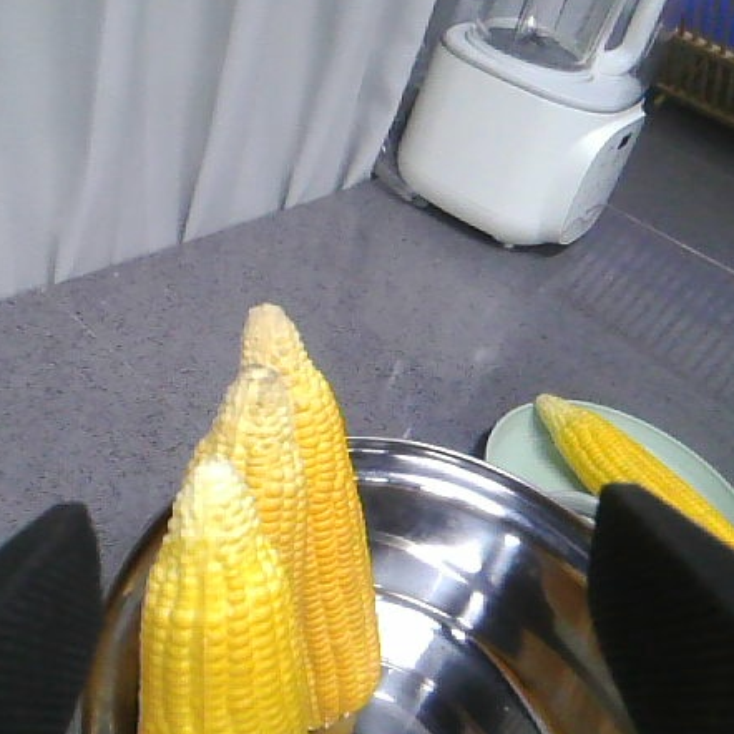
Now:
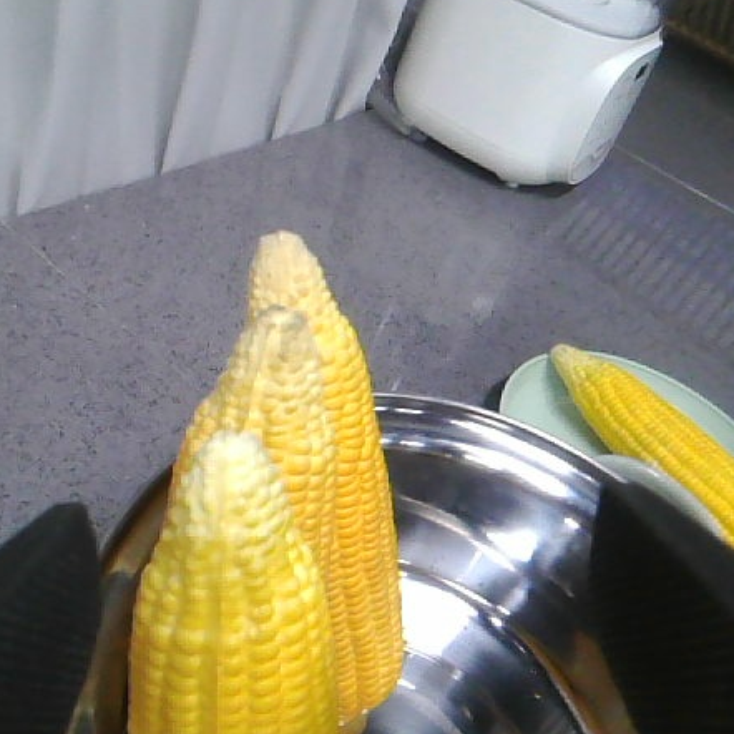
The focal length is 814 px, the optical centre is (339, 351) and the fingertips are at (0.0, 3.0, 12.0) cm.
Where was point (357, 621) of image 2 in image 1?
[336, 631]
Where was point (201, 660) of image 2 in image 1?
[192, 633]
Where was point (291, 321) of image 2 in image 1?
[266, 376]
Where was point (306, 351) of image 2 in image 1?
[278, 399]
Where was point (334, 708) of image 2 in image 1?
[297, 681]
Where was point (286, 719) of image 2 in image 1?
[257, 684]
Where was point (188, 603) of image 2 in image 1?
[182, 589]
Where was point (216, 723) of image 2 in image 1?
[203, 684]
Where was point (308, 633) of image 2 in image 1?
[273, 616]
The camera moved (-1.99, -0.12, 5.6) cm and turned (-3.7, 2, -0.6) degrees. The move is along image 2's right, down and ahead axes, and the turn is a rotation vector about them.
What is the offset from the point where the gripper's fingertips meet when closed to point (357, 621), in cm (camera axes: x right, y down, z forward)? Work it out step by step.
Same point in image 1: (336, 631)
Lens distortion: small
Corrected for the turn = (336, 631) rotated by (3.7, -2, 0.6) degrees = (305, 573)
Parallax in x = 305 - 357 = -52 px
Pixels from centre = 305 - 339 = -34 px
Depth = (focal length * move right - pixels from centre * move ahead) / parallax = (814 * (-1.99) - (-34) * 5.6) / (-52) = (-1619.86 - (-190.4)) / (-52) = -1429.46 / (-52) = 27.5 cm
Right of the camera = (x - centre x) * depth / focal length = (357 - 339) * 27.5 / 814 = 0.6 cm
Down from the camera = (y - centre y) * depth / focal length = (621 - 351) * 27.5 / 814 = 9.1 cm
Offset = (right, down, depth) - fingertips = (0.6, 9.1, 27.5) - (0.0, 3.0, 12.0) = (0.6, 6.1, 15.5) cm
Would closing now pinch that exact spot? no
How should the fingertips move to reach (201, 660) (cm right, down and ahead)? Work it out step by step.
Same point in image 1: (192, 633)
Lens distortion: small
Corrected for the turn = (192, 633) rotated by (3.7, -2, 0.6) degrees = (163, 575)
Parallax in y = 575 - 660 = -85 px
Pixels from centre = 575 - 351 = 224 px
Depth = (focal length * move down - pixels from centre * move ahead) / parallax = (814 * (-0.12) - 224 * 5.6) / (-85) = (-97.68 - 1254.4) / (-85) = -1352.08 / (-85) = 15.9 cm
Right of the camera = (x - centre x) * depth / focal length = (201 - 339) * 15.9 / 814 = -2.7 cm
Down from the camera = (y - centre y) * depth / focal length = (660 - 351) * 15.9 / 814 = 6.0 cm
Offset = (right, down, depth) - fingertips = (-2.7, 6.0, 15.9) - (0.0, 3.0, 12.0) = (-2.7, 3.0, 3.9) cm
Would closing now pinch that exact spot? no
